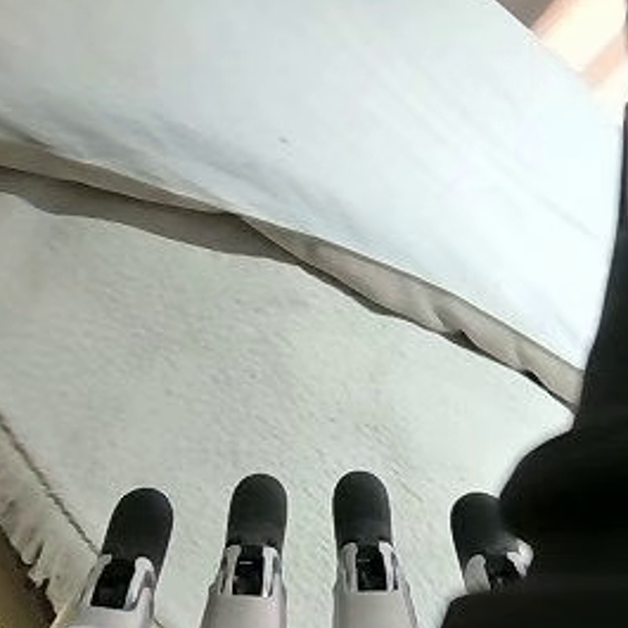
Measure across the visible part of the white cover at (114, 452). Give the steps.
Real size ~ 27.1 cm
Edges: (44, 581), (240, 223)
Apparent size = sqrt((240 - 44)**2 + (581 - 223)**2) = 408 px
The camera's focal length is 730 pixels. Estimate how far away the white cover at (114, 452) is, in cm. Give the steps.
Depth = focal length * real size / apparent size = 730 * 27.1 / 408 = 48.5 cm
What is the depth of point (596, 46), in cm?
289.8
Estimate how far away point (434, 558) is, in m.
0.46
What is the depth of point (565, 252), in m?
0.66
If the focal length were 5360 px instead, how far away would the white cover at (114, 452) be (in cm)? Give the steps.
Depth = focal length * real size / apparent size = 5360 * 27.1 / 408 = 356.0 cm
